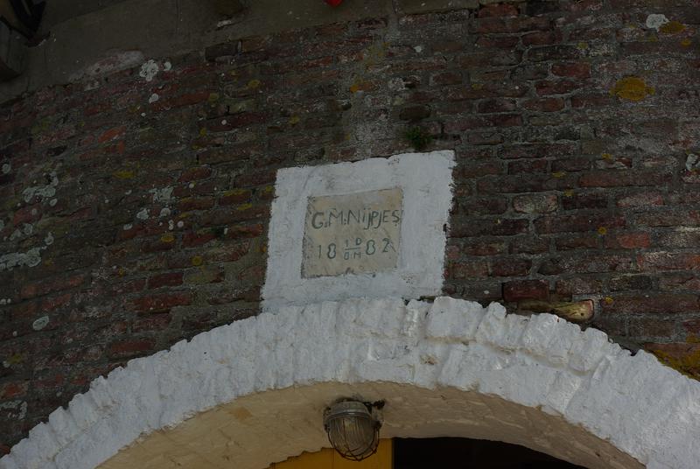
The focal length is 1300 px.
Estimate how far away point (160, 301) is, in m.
3.195
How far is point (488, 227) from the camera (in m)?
3.103
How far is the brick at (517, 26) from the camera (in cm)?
356.1
